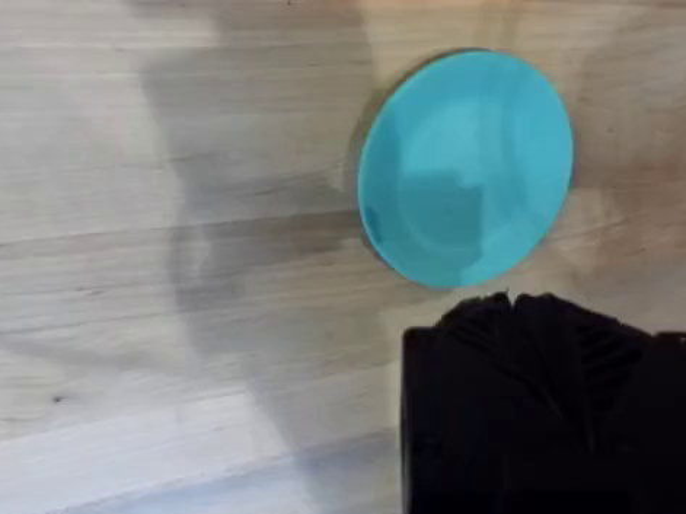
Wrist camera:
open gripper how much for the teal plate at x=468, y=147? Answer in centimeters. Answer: 11.4 cm.
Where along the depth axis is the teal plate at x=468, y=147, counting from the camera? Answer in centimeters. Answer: 25.6 cm.
